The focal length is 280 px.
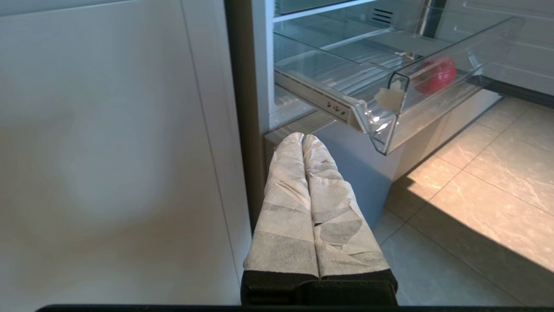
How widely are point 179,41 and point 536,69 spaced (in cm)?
75.2

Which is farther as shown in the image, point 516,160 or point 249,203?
point 516,160

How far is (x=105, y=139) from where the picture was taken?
410 mm

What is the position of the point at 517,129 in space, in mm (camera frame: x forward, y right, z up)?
(1995, 1727, 195)

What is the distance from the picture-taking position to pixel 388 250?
1.275 meters

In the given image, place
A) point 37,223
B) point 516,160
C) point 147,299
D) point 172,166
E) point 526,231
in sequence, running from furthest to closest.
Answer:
point 516,160 > point 526,231 > point 147,299 > point 172,166 > point 37,223

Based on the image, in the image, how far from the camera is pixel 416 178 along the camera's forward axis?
1632mm

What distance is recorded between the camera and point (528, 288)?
1.144 m

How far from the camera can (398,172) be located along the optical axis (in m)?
1.420

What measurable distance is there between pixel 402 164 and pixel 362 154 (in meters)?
0.697

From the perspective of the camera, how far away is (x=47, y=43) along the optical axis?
316 mm

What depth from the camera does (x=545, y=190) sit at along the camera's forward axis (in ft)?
5.107

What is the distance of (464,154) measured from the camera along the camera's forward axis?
179.4 centimetres

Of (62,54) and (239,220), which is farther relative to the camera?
(239,220)

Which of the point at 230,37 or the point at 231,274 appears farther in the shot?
the point at 231,274

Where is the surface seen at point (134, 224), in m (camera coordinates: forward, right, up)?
(0.520, -0.263, -0.125)

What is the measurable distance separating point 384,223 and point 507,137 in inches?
50.51

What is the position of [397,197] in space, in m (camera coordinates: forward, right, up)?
(1.521, 0.657, -0.217)

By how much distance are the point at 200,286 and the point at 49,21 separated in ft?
2.247

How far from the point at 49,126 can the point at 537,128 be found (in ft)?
8.973

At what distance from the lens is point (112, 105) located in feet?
1.287

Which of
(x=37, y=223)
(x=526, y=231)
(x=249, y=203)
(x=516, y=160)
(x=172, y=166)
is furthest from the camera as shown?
(x=516, y=160)

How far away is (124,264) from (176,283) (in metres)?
0.183
